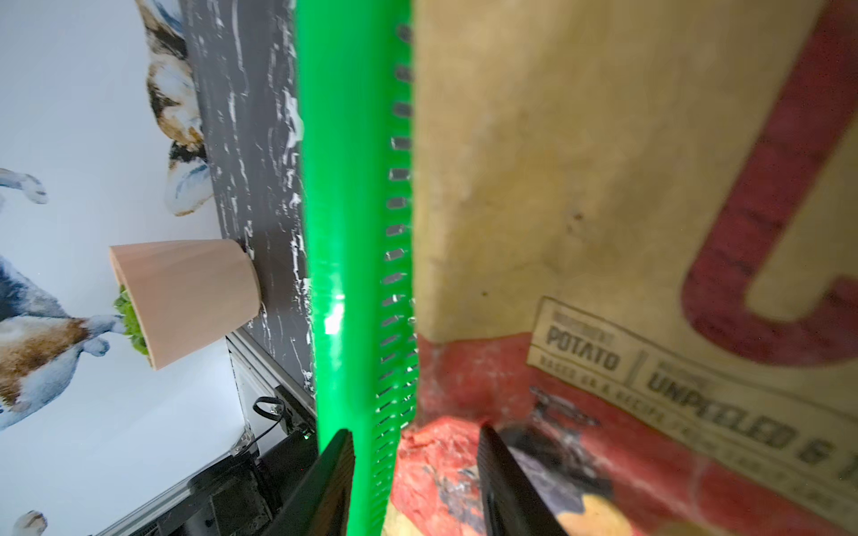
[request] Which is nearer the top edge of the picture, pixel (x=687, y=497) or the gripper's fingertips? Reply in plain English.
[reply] The gripper's fingertips are closer to the top edge than pixel (x=687, y=497).
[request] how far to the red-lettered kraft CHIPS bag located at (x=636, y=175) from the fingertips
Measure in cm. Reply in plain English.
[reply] approx 8.9 centimetres
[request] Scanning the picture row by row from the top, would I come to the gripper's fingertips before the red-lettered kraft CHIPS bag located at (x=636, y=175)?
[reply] no
